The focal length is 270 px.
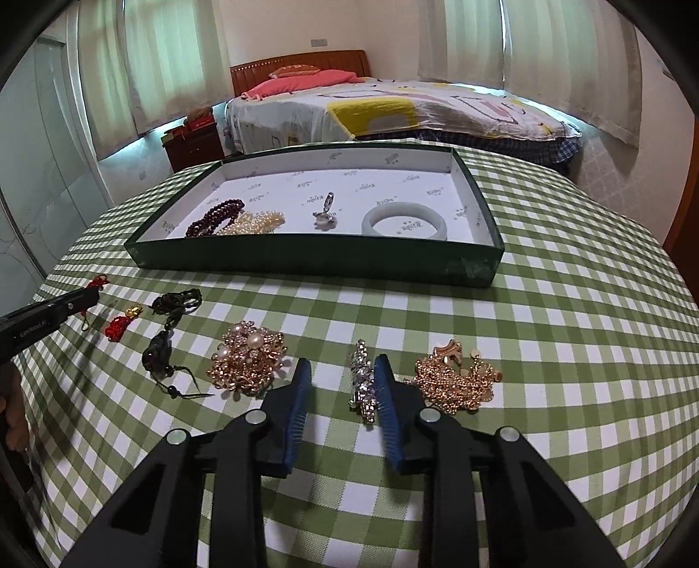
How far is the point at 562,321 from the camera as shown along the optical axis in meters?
0.135

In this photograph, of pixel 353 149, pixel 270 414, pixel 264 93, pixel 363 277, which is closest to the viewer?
pixel 270 414

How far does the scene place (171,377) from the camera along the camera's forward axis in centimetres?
13.9

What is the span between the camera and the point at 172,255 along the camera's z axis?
0.197 m

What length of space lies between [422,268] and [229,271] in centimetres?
14.5

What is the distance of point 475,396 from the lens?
0.113 metres

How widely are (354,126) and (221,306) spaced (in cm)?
48.5

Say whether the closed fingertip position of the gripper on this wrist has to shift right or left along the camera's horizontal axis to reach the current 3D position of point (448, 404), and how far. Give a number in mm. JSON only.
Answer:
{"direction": "right", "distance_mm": 50}

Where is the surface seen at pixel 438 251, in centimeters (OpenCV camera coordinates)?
(5.6, -2.8, 14.6)

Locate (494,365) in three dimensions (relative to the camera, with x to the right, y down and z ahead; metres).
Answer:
(0.083, 0.035, 0.125)

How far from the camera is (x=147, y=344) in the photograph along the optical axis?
0.519 ft

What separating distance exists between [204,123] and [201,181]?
6.328ft

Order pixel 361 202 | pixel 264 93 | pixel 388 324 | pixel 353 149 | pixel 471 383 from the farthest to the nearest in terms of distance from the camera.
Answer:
pixel 264 93, pixel 353 149, pixel 361 202, pixel 388 324, pixel 471 383

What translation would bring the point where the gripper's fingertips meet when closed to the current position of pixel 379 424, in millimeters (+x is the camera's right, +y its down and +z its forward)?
(17, 21, -15)

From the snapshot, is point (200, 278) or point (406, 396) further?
point (200, 278)

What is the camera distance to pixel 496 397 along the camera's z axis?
0.370ft

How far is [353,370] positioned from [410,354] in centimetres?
3.2

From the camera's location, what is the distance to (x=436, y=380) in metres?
0.121

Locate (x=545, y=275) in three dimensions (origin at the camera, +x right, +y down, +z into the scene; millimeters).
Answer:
(159, -19, 163)

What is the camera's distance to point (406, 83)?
1301 millimetres

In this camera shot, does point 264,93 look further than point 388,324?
Yes

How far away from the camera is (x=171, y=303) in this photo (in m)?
0.174

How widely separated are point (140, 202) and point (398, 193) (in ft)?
1.621

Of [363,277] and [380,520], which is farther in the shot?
[363,277]

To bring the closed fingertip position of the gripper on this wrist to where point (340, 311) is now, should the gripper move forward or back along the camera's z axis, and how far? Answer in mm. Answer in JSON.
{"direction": "forward", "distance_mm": 33}

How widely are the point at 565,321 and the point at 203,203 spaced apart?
0.402 meters

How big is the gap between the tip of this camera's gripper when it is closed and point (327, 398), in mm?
14
